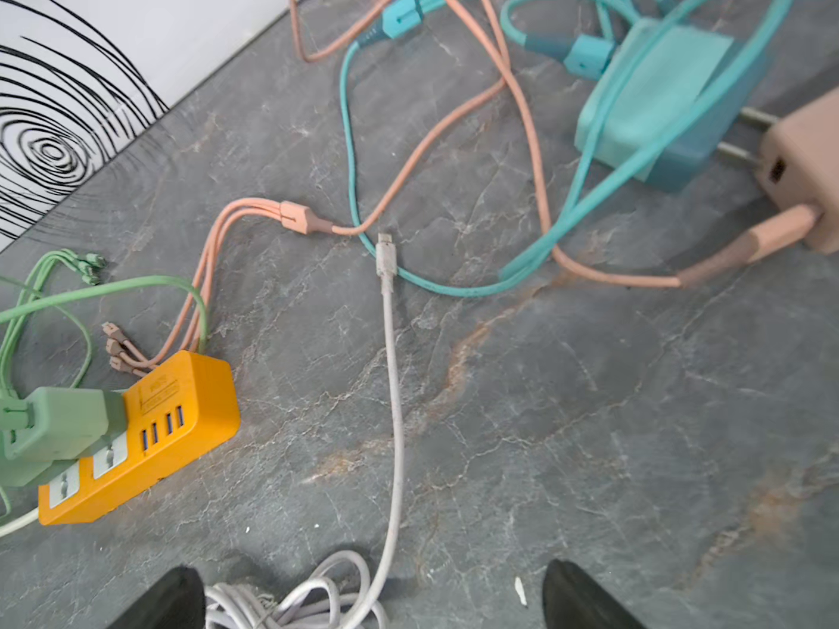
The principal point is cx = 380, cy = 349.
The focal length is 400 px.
Question: What are the coordinates, in centimeters, of the orange power strip in a camera-centered frame with axes x right, y down, z forward?
Answer: (-10.9, 2.8, 22.8)

Question: Find the displacement vector from the gripper fingertips to the teal charger, in centimeters, with components along the camera axes, x right, y down, z forward.
Answer: (10.9, -14.4, 4.3)

